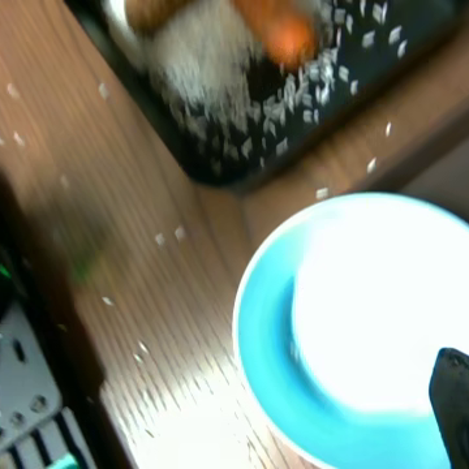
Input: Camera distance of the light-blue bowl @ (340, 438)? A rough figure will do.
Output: approx. 0.20 metres
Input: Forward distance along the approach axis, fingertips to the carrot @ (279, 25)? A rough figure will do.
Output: approx. 0.19 metres
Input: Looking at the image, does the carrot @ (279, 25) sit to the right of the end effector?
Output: yes
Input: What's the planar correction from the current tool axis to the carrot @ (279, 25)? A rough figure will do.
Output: right by 0.03 metres, then up by 0.08 metres
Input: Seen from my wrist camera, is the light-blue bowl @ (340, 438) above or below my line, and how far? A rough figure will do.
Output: down by 0.10 metres
